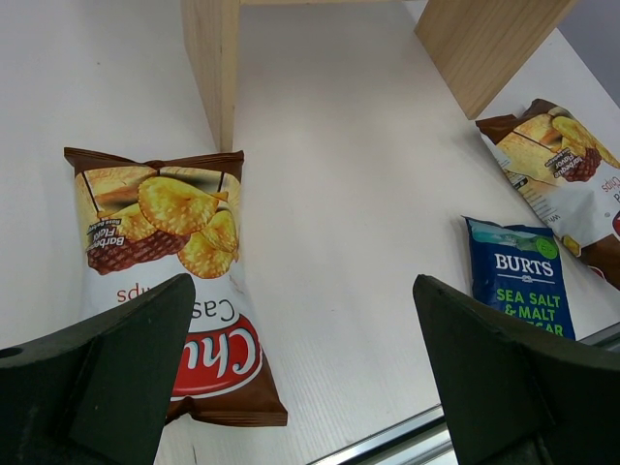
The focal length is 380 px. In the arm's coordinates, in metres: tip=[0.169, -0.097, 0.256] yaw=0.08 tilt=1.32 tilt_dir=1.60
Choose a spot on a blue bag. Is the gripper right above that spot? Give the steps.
Blue bag: pixel (515, 259)
Going straight down, the gripper lands at: (261, 355)
Error right in the picture ≈ 0.295 m
Error up in the picture ≈ 0.123 m
Picture right, in the arm's axes = (cos(yaw), sin(yaw)) = (cos(0.08), sin(0.08)) = (0.997, 0.080)
Picture up, in the arm's axes = (-sin(yaw), cos(yaw)) = (-0.080, 0.997)
Move = error right × picture right + error up × picture up = 0.295 × (0.997, 0.080) + 0.123 × (-0.080, 0.997) = (0.284, 0.146) m
Goal = tip + move = (0.169, -0.097) + (0.284, 0.146) = (0.453, 0.049) m
Distance to move = √(0.284² + 0.146²) = 0.319 m
Lined up (within 0.02 m)? 0.319 ≥ 0.02, so no
